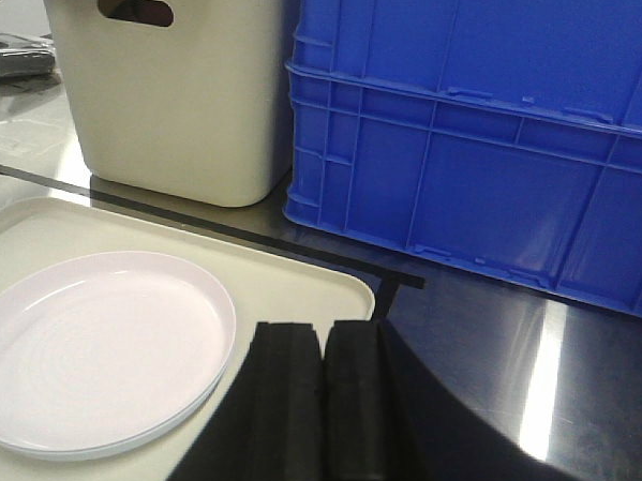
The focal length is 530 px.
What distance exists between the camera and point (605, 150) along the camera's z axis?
1.342ft

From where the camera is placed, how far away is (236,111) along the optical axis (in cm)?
50.0

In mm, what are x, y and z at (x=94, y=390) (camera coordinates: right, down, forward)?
(-150, 99, 358)

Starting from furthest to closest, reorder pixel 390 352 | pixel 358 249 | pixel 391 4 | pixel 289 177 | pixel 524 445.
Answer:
pixel 289 177, pixel 358 249, pixel 391 4, pixel 524 445, pixel 390 352

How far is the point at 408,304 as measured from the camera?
464mm

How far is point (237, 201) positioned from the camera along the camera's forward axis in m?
0.564

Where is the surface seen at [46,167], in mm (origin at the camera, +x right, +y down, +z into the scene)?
(-321, -86, 622)

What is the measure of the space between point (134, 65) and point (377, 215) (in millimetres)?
272

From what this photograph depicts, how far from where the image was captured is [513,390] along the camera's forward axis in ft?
1.295

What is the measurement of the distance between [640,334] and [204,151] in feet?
1.413

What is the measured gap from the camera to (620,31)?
366mm

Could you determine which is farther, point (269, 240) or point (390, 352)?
point (269, 240)

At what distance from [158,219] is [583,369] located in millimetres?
411

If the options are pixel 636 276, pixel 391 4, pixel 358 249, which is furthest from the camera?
pixel 358 249

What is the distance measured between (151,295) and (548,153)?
34.0 centimetres

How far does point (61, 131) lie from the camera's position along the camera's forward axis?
0.710 metres

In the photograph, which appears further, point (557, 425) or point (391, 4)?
point (391, 4)

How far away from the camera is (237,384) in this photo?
9.5 centimetres

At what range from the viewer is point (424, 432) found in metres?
0.076

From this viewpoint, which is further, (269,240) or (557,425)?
(269,240)

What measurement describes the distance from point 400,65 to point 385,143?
0.069 m

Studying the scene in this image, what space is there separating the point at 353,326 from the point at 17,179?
0.598 m

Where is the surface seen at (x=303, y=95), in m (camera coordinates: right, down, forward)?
(-0.016, -0.132, 0.477)
